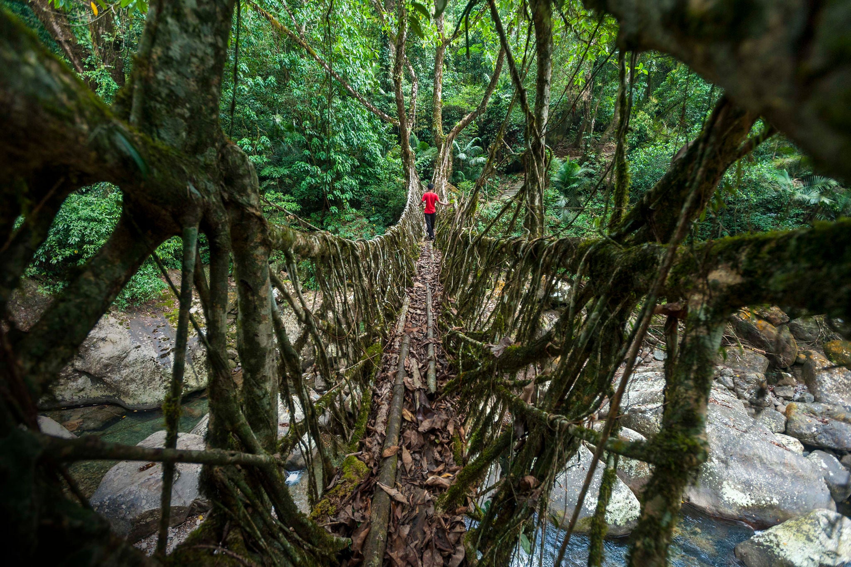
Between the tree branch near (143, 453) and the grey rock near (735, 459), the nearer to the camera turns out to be the tree branch.
